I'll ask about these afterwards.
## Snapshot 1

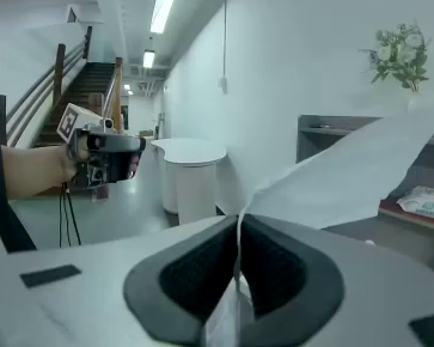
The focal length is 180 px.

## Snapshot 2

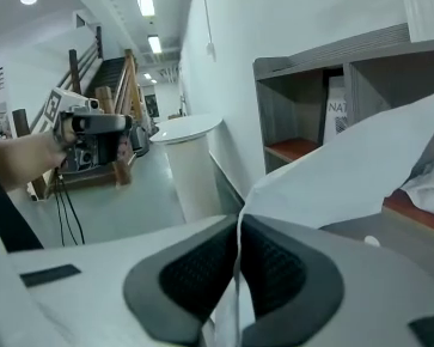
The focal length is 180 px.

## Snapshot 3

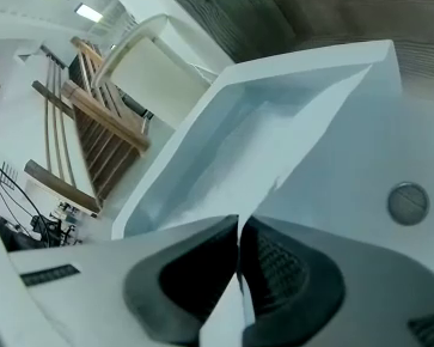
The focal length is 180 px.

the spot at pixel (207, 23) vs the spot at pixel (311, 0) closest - The spot at pixel (311, 0).
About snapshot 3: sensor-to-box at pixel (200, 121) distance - 0.22 m.
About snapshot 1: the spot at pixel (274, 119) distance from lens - 0.96 m.
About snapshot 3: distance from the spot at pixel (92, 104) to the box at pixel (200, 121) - 2.11 m.
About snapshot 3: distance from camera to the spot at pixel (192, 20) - 0.21 m.
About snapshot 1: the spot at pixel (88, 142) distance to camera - 0.30 m.
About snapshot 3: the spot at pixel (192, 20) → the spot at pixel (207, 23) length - 0.02 m.
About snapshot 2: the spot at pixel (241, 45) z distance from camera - 0.73 m.
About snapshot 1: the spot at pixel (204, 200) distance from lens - 1.26 m.
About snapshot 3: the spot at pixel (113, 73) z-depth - 0.67 m.
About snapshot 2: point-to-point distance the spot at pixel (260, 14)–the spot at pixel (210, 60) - 0.91 m.
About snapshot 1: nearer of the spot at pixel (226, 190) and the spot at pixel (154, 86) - The spot at pixel (226, 190).
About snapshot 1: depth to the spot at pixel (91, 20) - 3.09 m.
